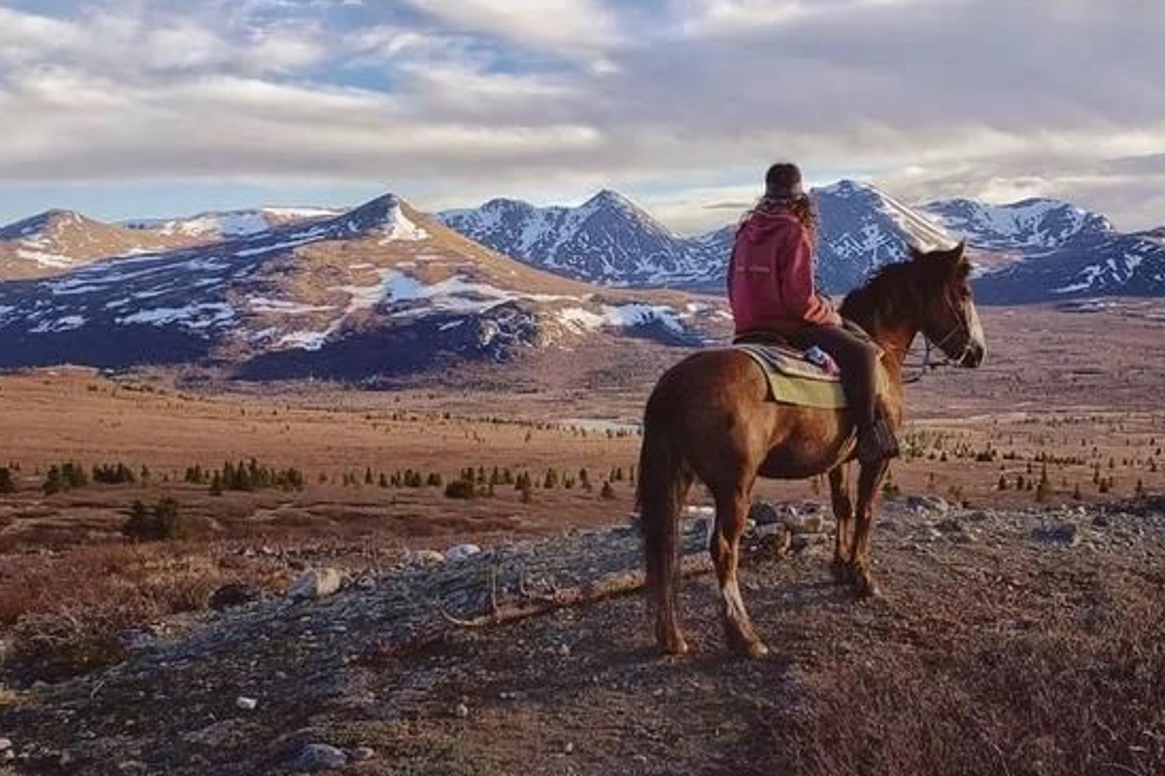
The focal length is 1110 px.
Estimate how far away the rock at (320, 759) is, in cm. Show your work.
Edge pixels: (292, 760), (347, 757)
Physical span: about 35.9 cm
Span in pixels = sqrt((347 - 292)^2 + (760 - 757)^2) = 55 px
Distance = focal length * physical span / span in pixels = 1110 * 35.9 / 55 = 724.5 cm
